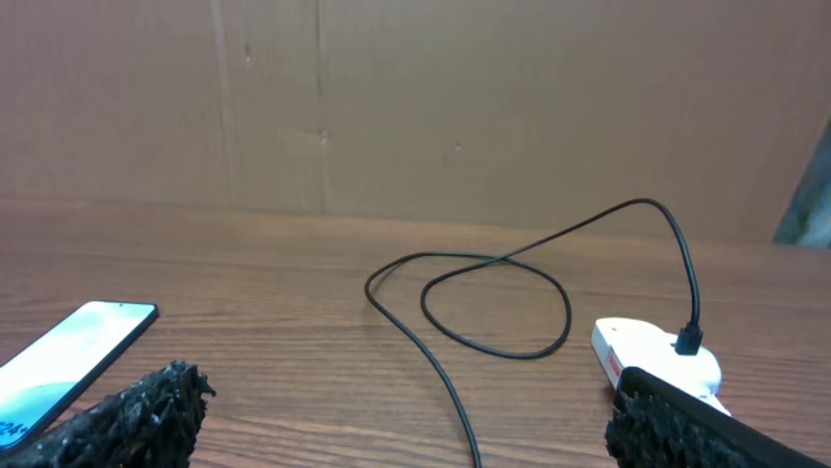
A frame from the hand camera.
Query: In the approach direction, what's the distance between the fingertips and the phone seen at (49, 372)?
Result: 17.8 cm
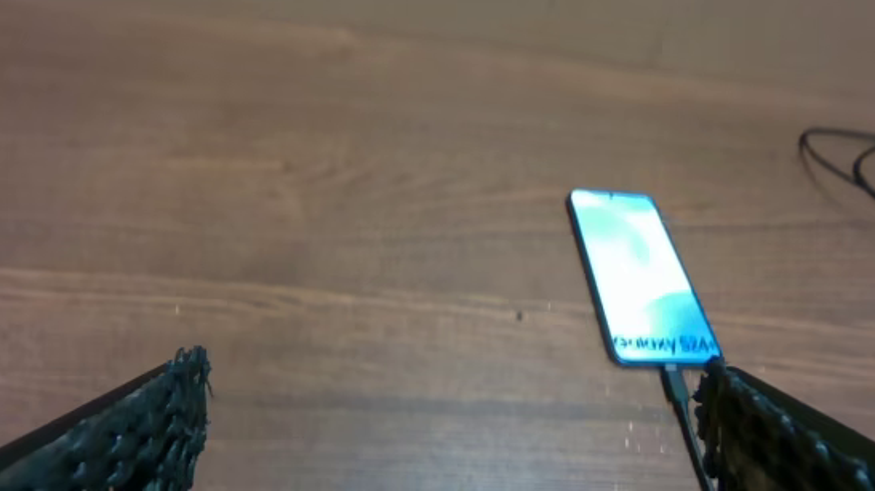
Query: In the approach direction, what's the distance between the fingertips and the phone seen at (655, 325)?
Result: 20.0 cm
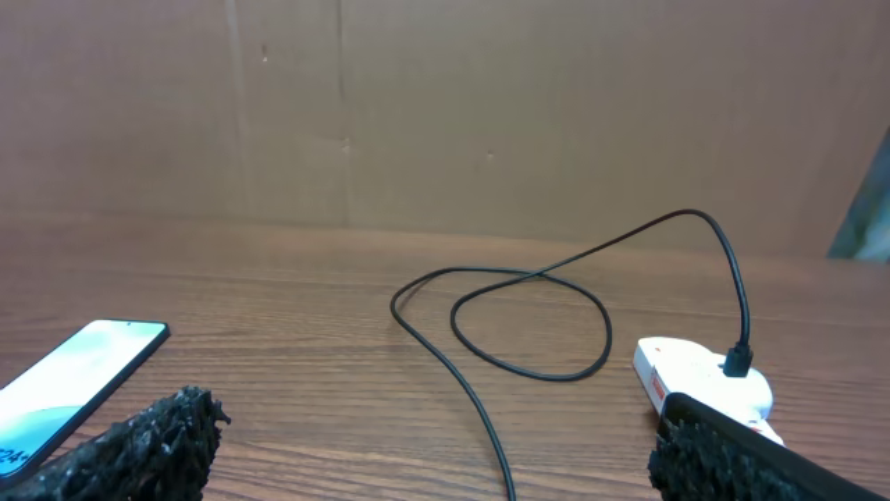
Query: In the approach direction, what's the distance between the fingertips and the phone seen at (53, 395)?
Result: 17.8 cm
